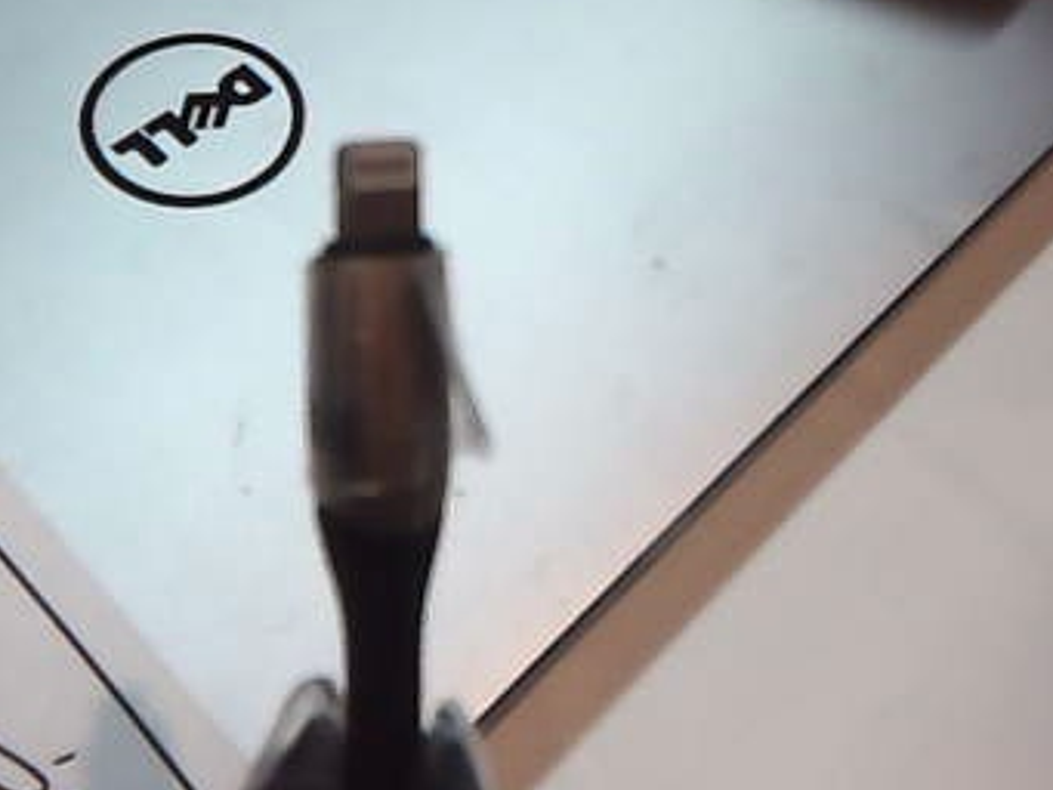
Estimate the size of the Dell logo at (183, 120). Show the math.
Actual size ≈ 3.9 cm
Endpoints: (81, 120), (301, 120)
Size in the image = 301 − 81 = 220 px
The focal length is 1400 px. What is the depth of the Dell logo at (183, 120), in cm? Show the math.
Depth = focal length × actual size ÷ size in the image = 1400 × 3.9 ÷ 220 = 24.8 cm
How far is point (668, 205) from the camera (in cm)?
25.6
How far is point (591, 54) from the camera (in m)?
0.28
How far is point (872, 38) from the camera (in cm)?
28.4
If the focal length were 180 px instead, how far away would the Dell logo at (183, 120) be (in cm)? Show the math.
Depth = focal length × actual size ÷ size in the image = 180 × 3.9 ÷ 220 = 3.2 cm
